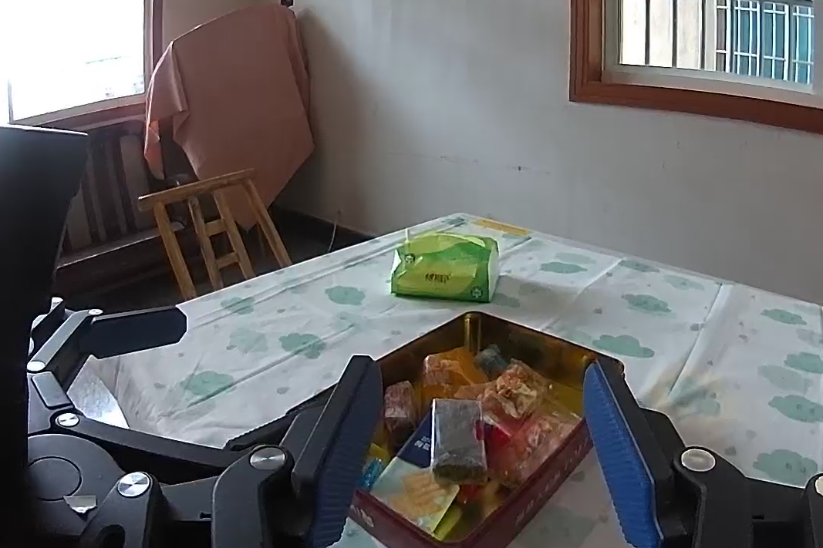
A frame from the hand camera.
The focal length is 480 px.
check: width of the dark packet < 7.4 cm? yes
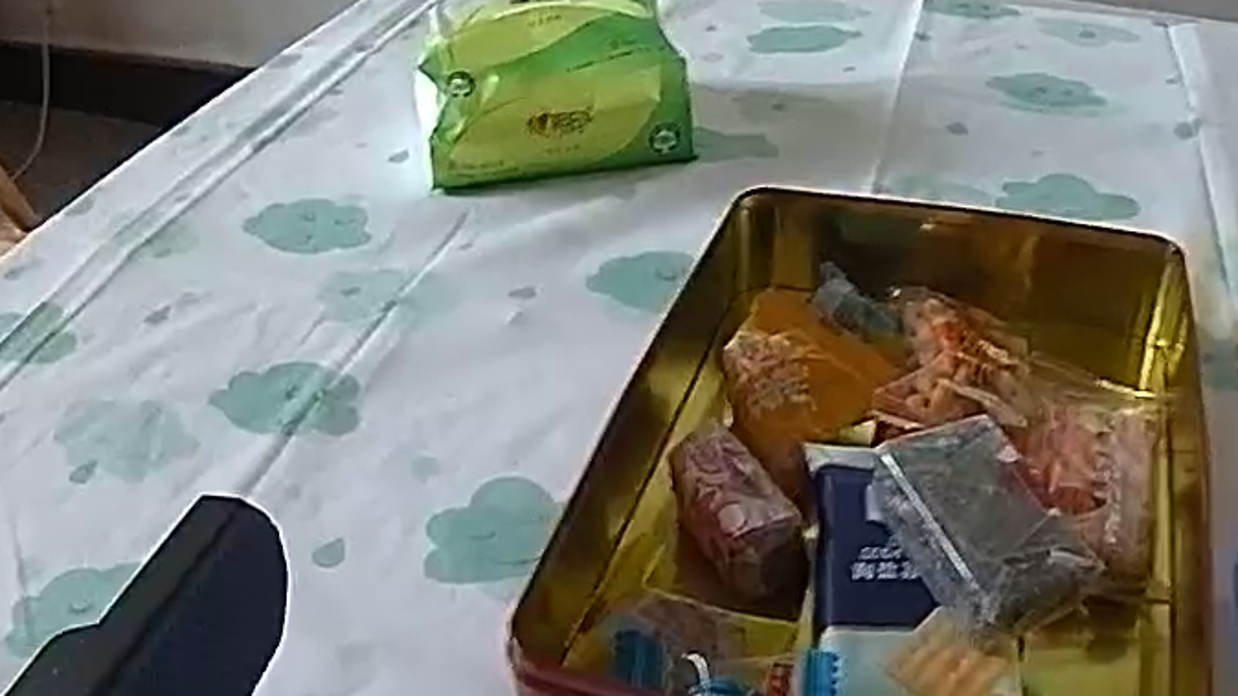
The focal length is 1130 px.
check: width of the dark grey packet < 9 cm? yes
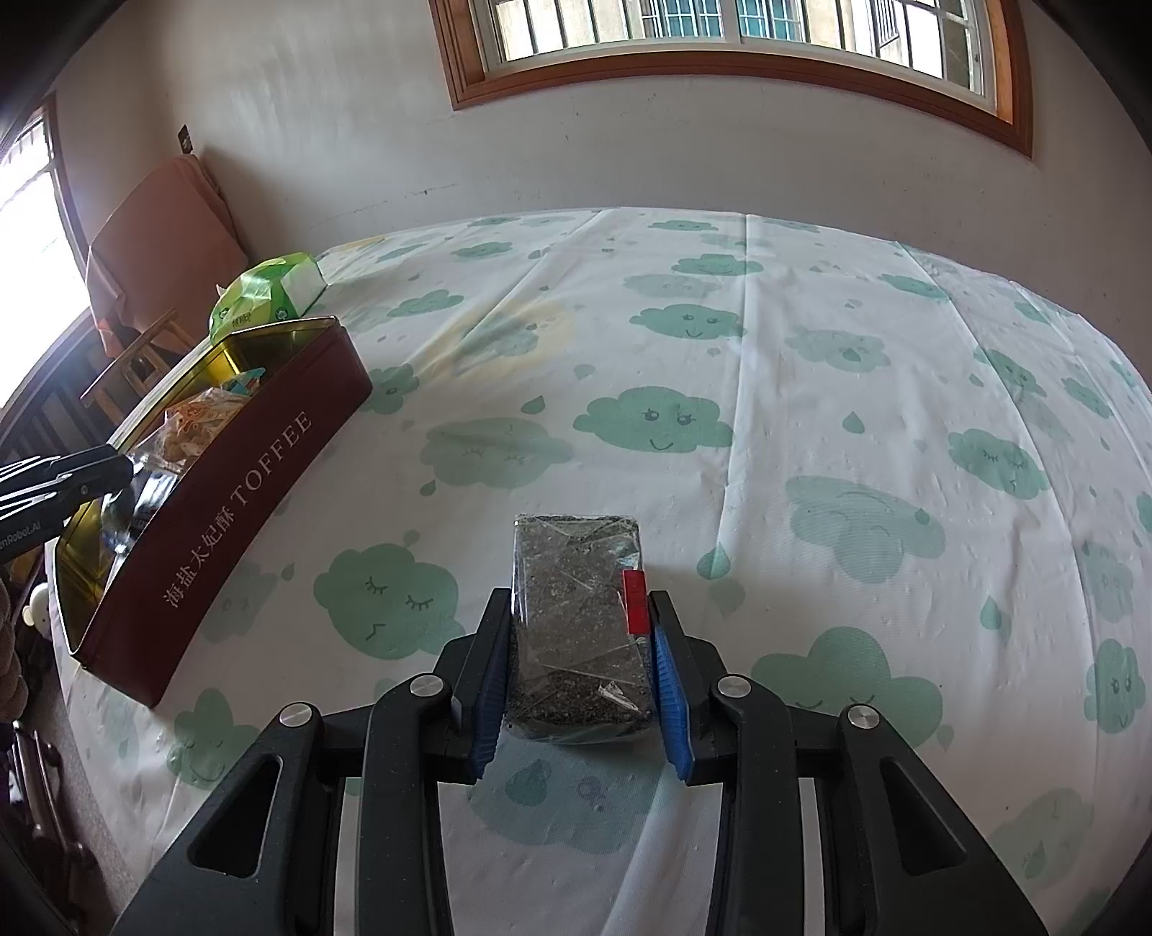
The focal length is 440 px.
check: width of the dark sesame bar < 2 cm? no
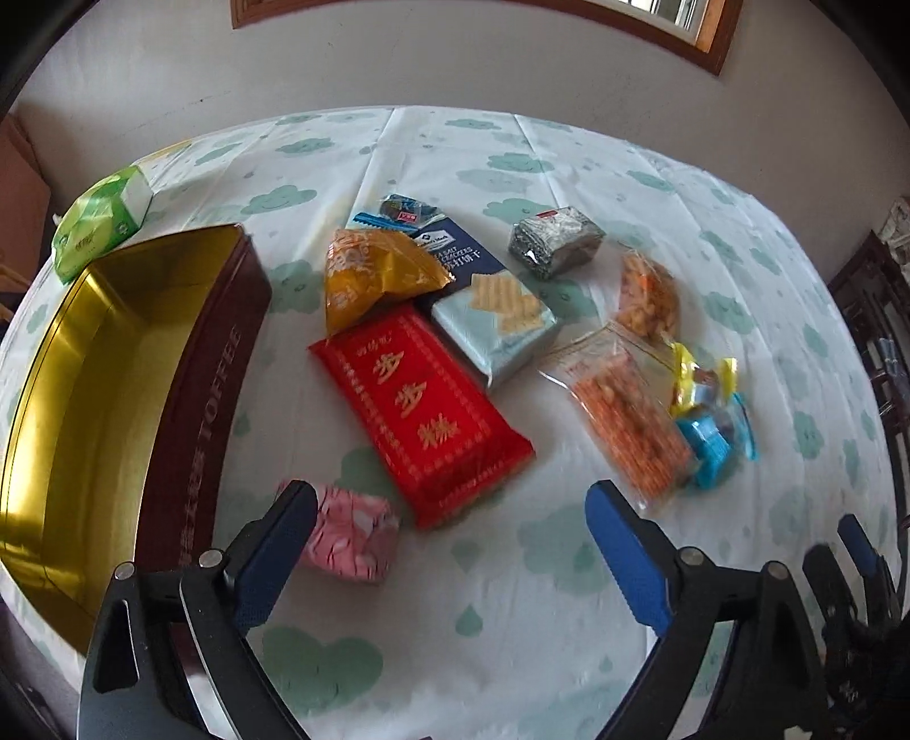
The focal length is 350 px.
check: width of the red packet seen at (421, 409) < 3 cm? no
